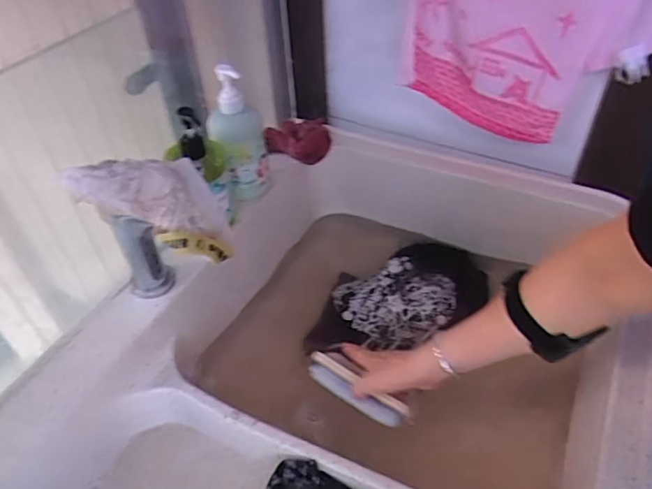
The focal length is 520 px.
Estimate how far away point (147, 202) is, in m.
0.50
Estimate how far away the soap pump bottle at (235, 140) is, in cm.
69.0
